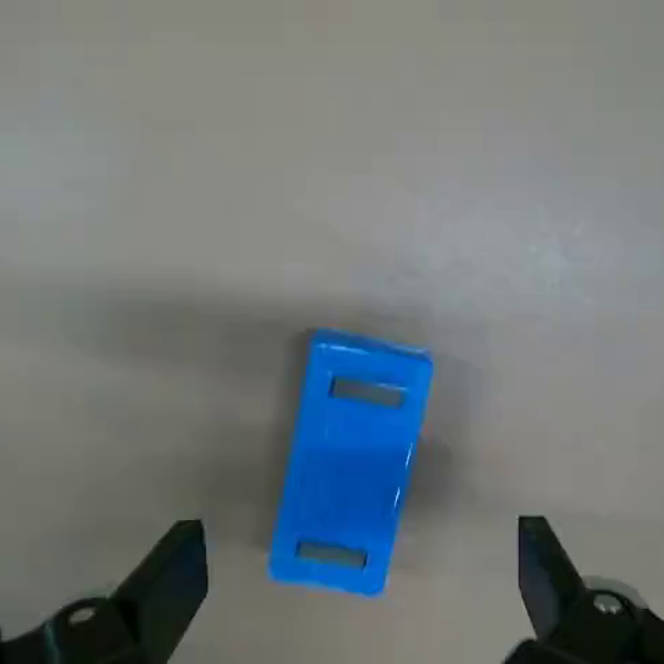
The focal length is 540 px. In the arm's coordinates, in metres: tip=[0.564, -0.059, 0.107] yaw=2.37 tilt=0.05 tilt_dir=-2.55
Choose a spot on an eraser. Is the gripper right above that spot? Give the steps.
Eraser: at (352, 464)
Spot straight below the gripper: (374, 454)
Gap right in the picture ≈ -0.010 m
Gap up in the picture ≈ -0.004 m
Picture right, in the arm's axes = (cos(yaw), sin(yaw)) = (cos(2.37), sin(2.37)) = (-0.717, 0.697)
Picture up, in the arm's axes = (-sin(yaw), cos(yaw)) = (-0.697, -0.717)
Move = gap right × picture right + gap up × picture up = -0.010 × (-0.717, 0.697) + (-0.004) × (-0.697, -0.717) = (0.010, -0.004) m
Target = tip + move = (0.564, -0.059) + (0.010, -0.004) = (0.574, -0.063) m
Length of the move = √(0.010² + (-0.004)²) = 0.011 m
Lined up (within 0.02 m)? 0.011 < 0.02, so yes
